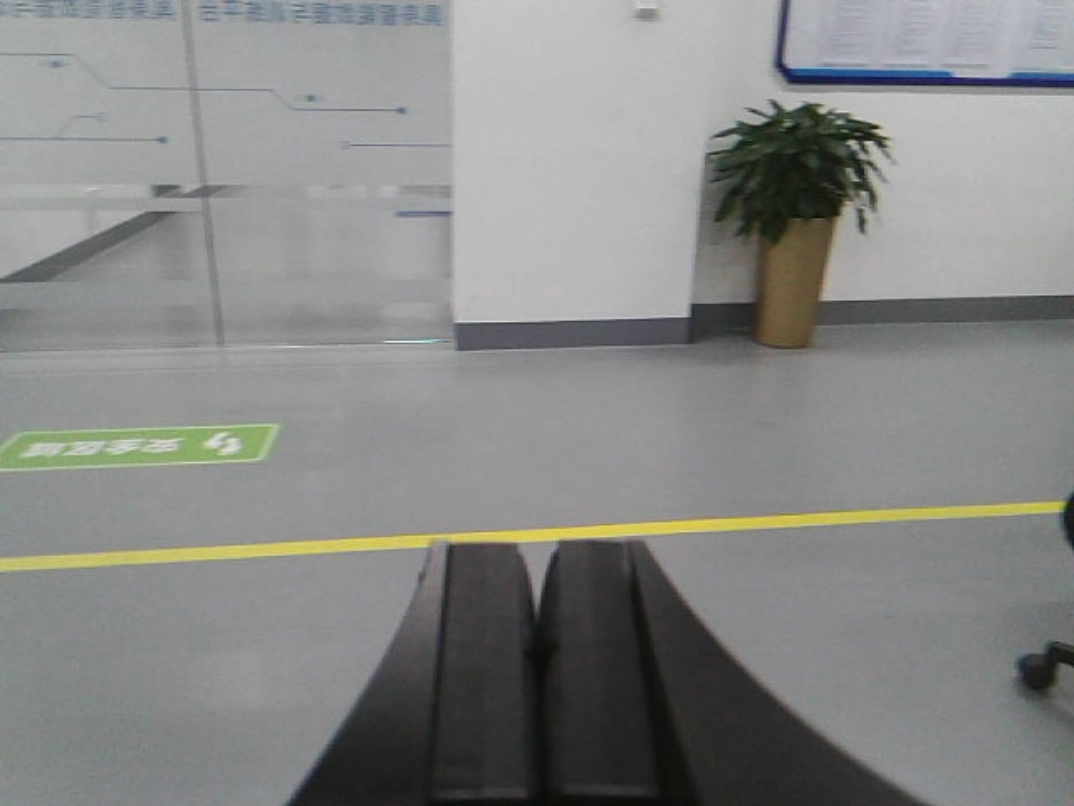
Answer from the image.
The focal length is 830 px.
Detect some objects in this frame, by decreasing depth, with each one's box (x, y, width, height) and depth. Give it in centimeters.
- blue framed notice board: [777, 0, 297, 87], 332.2 cm
- potted green plant: [708, 101, 183, 247], 303.0 cm
- black office chair: [1017, 495, 57, 197], 145.8 cm

